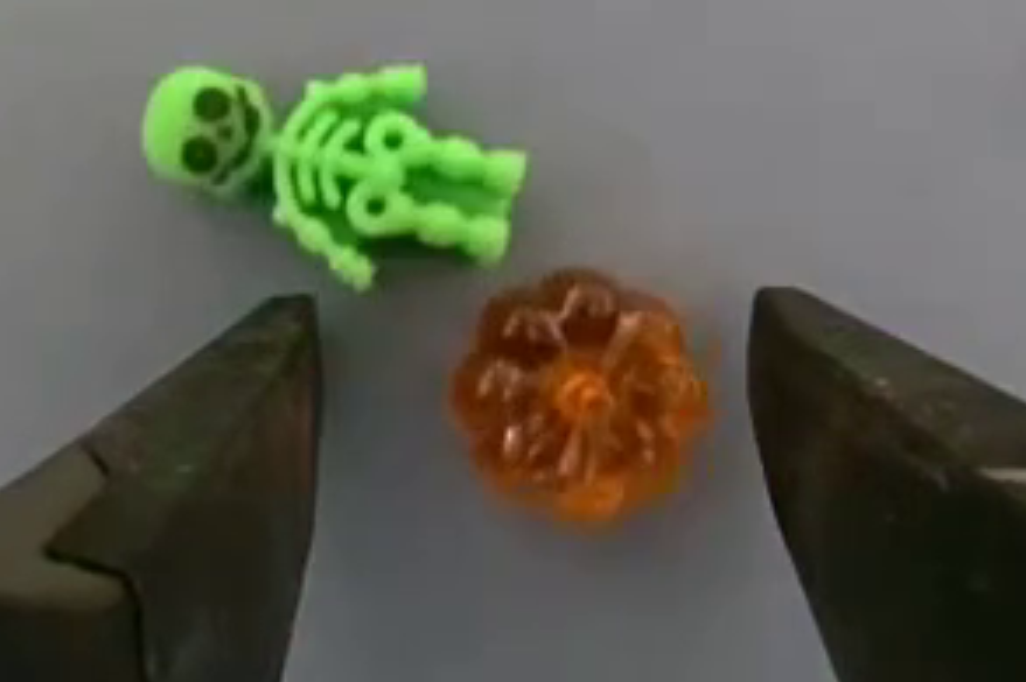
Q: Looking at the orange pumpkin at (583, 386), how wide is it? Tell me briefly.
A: The orange pumpkin at (583, 386): about 0.022 m.
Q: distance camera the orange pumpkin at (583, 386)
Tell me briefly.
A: Looks like 0.103 m.
